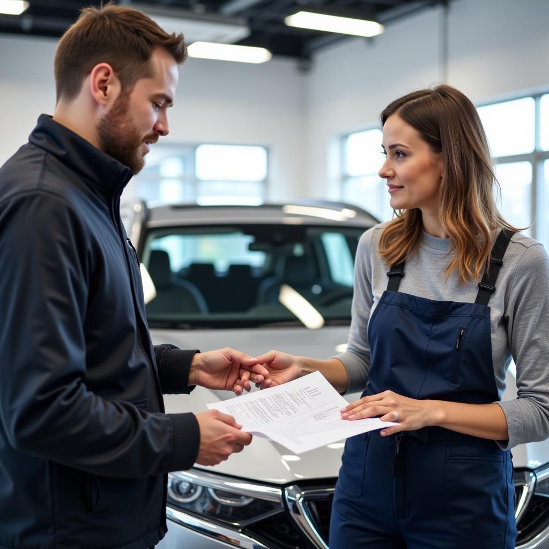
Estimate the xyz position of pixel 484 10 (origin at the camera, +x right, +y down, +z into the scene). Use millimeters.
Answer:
(2514, -3155, 8539)

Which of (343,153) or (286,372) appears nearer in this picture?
(286,372)

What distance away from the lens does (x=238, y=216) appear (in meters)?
3.45

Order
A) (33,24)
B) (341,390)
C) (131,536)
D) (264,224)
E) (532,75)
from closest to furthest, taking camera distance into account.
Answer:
(131,536) → (341,390) → (264,224) → (532,75) → (33,24)

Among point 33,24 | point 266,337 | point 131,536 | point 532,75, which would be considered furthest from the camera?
point 33,24

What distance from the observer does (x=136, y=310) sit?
1415 mm

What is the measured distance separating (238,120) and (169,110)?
172 cm

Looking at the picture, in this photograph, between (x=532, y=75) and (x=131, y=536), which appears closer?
(x=131, y=536)

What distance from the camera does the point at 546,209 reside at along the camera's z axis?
8203mm

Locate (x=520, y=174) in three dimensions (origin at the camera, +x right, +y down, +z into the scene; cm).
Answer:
(290, -118, 844)

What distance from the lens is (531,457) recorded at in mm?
2059

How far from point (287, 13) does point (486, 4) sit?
2783 mm

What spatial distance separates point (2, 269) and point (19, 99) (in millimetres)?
10262

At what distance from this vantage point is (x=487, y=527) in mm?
1611

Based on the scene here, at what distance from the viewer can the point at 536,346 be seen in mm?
1627

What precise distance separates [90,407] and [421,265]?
954 mm

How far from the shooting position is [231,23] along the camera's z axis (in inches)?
336

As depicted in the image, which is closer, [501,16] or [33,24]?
[501,16]

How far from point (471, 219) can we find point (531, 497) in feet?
2.73

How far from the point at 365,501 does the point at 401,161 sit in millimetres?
836

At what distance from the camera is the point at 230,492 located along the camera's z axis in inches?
76.7

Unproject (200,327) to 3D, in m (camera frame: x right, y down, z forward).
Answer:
(-0.30, 0.22, 2.95)

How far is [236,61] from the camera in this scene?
11570 millimetres
